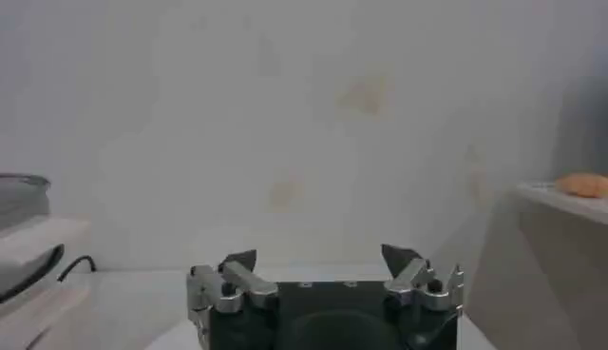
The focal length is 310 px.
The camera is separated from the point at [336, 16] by 20.6 inches.
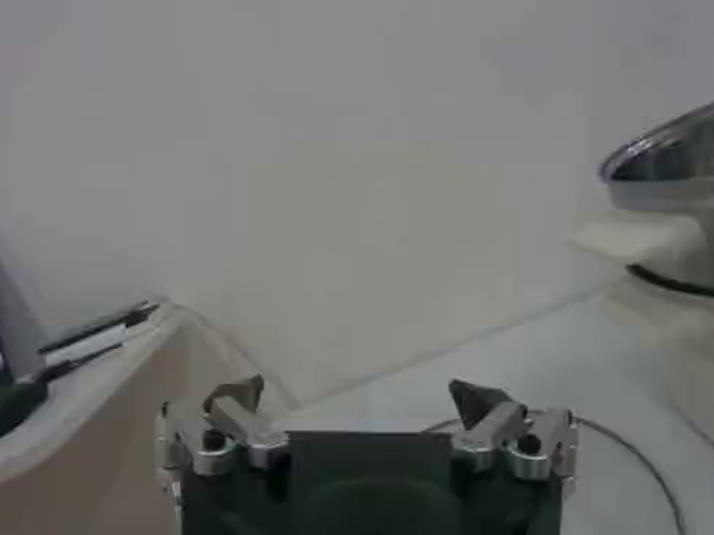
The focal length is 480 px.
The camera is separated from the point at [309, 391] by 29.0 inches.
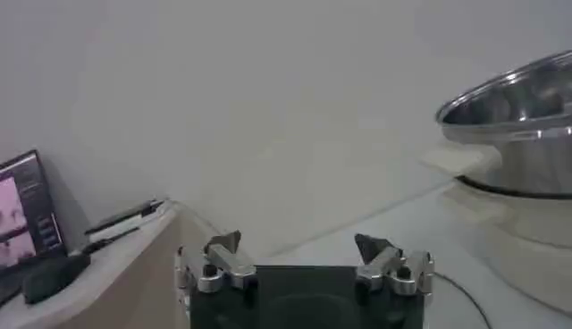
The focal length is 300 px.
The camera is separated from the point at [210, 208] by 27.6 inches.
